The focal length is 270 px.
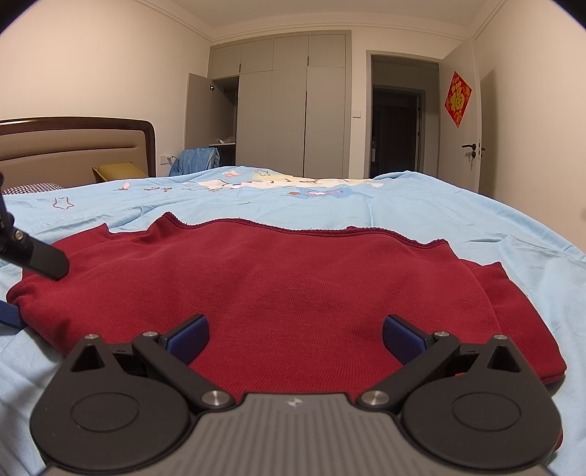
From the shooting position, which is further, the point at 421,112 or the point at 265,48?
the point at 421,112

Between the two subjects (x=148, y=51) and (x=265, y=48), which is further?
(x=265, y=48)

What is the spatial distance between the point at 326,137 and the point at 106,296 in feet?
9.89

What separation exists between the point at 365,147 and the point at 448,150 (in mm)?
910

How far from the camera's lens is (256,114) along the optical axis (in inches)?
114.99

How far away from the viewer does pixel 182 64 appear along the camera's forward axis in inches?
94.35

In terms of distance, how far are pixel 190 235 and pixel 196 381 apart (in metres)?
0.21

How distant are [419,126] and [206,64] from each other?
3.34 meters

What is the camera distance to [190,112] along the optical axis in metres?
2.75

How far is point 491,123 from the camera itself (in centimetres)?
186.1

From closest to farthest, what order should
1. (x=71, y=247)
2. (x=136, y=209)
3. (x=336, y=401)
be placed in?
(x=336, y=401), (x=71, y=247), (x=136, y=209)

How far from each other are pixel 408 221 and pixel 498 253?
0.592ft

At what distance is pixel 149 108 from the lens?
2181 mm

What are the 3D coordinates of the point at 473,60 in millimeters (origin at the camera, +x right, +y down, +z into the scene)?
(1469, -1626, 1452)

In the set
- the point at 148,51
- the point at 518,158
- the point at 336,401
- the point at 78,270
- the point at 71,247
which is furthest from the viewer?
the point at 148,51

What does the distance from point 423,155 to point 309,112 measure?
2077 millimetres

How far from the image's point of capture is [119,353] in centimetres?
7.2

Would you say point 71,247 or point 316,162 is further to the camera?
point 316,162

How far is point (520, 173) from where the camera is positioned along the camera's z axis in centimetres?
149.9

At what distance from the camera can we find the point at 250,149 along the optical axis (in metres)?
3.08

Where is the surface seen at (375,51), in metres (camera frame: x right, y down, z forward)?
(0.892, -2.301, 2.330)

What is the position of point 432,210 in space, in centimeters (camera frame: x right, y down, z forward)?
(29.1, -9.6, 52.6)

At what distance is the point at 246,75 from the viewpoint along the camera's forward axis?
2.79m
